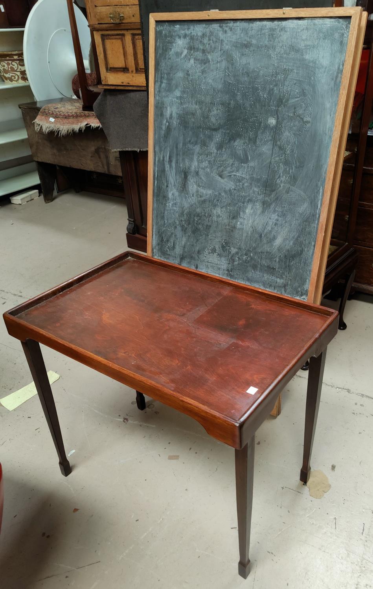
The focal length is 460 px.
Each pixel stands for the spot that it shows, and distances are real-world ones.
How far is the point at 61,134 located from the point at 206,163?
225 cm

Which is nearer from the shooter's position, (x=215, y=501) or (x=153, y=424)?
(x=215, y=501)

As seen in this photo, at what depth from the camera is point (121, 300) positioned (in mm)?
1370

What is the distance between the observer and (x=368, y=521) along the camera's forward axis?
1371 millimetres

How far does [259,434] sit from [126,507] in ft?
1.76

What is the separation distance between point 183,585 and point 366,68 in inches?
73.7

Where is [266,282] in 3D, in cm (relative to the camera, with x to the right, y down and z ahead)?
(25, -4, 146)

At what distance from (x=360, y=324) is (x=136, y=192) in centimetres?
157

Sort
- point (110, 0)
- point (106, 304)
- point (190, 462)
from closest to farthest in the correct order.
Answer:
point (106, 304), point (190, 462), point (110, 0)

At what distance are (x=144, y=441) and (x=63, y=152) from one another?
102 inches

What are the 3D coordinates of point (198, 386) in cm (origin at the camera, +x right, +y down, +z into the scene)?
(3, 20, 103)

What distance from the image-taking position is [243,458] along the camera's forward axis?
39.5 inches

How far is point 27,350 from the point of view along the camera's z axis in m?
1.31

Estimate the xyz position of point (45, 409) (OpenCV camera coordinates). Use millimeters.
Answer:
(-435, 356, 1425)

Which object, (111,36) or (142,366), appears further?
(111,36)

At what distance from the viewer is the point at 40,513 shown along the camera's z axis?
1.48 metres

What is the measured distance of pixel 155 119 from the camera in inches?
61.0

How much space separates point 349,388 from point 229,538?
82cm

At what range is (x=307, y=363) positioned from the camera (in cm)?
203

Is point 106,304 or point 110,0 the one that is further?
point 110,0

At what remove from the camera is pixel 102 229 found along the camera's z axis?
3.46m

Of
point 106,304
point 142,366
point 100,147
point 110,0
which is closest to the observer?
point 142,366

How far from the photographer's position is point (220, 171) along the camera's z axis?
1448mm
